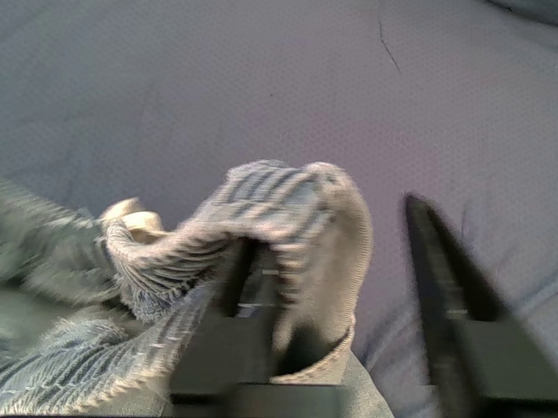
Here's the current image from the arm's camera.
[request] Need to know the nearer one: the surface at (528, 249) or the surface at (17, 76).
[reply] The surface at (528, 249) sits closer.
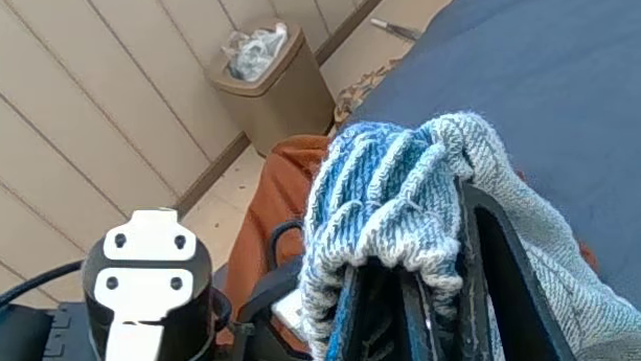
[request] Need to know the nearer one: the bin at (269, 83) or the surface at (594, 40).
[reply] The surface at (594, 40) sits closer.
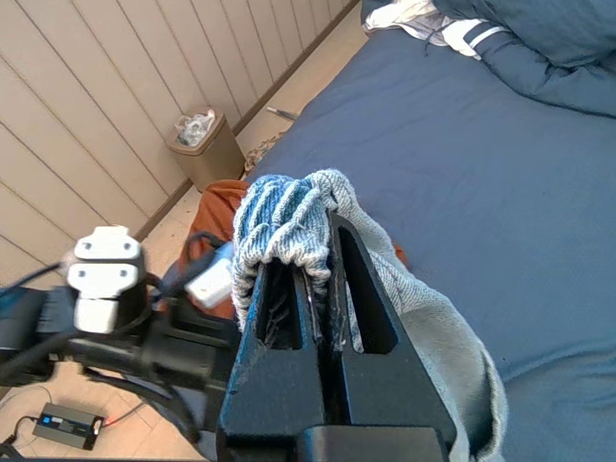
[request] Need to know the nearer one: the lined waste bin at (205, 144) or the surface at (17, 159).
[reply] The surface at (17, 159) sits closer.
